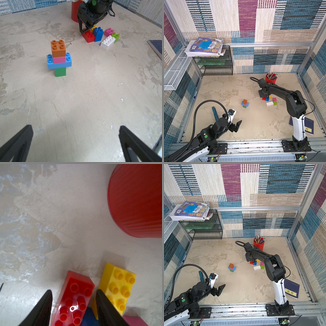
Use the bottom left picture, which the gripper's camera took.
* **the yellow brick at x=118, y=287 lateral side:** right
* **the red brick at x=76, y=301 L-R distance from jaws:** 2 millimeters right
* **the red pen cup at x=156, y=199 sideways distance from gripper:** 59 millimeters right
